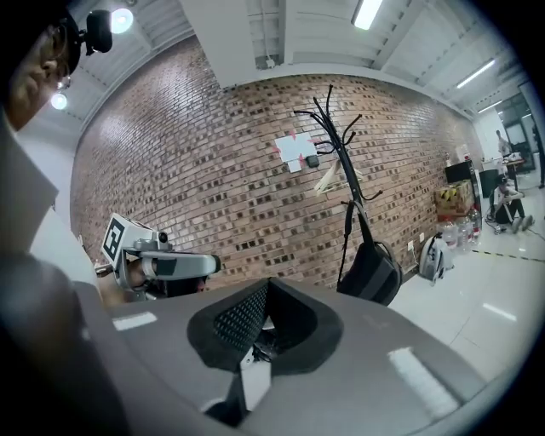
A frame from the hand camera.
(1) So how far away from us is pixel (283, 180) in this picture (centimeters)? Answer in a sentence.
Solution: Along the camera's viewing axis, pixel (283, 180) is 96.6cm out.
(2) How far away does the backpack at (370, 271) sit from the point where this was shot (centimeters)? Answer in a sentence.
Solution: Looking through the camera, the backpack at (370, 271) is about 48.9cm away.
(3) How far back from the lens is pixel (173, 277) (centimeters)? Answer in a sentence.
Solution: In camera coordinates, pixel (173, 277) has a depth of 12.5cm.
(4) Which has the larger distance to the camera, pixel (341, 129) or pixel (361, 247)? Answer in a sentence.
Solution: Between pixel (341, 129) and pixel (361, 247), the more distant from the lens is pixel (341, 129).
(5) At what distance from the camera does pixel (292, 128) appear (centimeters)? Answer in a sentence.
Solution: From the viewpoint of this photo, pixel (292, 128) is 95.9cm away.
